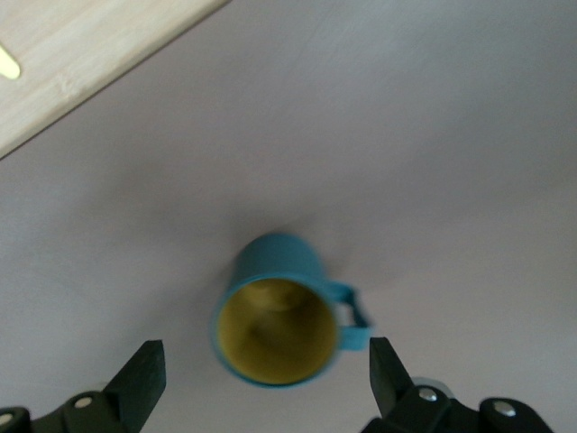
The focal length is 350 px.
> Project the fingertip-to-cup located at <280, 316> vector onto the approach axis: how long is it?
5.0 in
